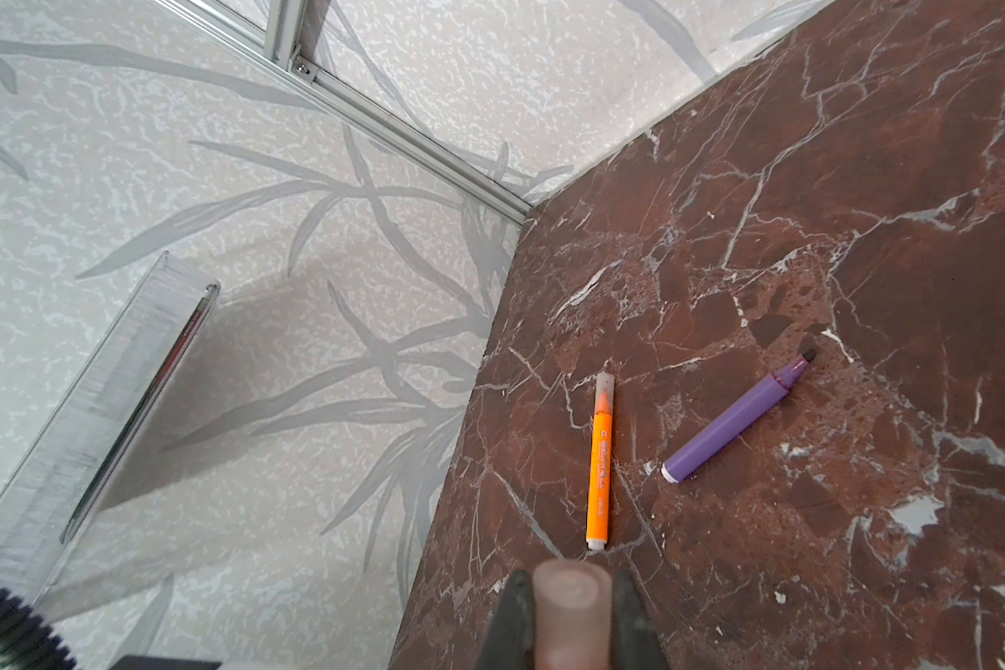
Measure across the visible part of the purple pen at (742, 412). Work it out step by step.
Real size: about 12.1 cm
Opposite edges: (664, 477), (815, 353)
Apparent size = sqrt((815 - 664)^2 + (477 - 353)^2) = 195 px
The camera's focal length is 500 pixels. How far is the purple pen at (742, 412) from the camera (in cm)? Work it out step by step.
Distance from the camera = focal length * real size / apparent size = 500 * 12.1 / 195 = 31.0 cm
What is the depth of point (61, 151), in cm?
54.1
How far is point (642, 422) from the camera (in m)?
0.39
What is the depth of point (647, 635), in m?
0.07
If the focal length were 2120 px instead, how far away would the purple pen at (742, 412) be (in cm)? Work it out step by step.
Distance from the camera = focal length * real size / apparent size = 2120 * 12.1 / 195 = 131.5 cm
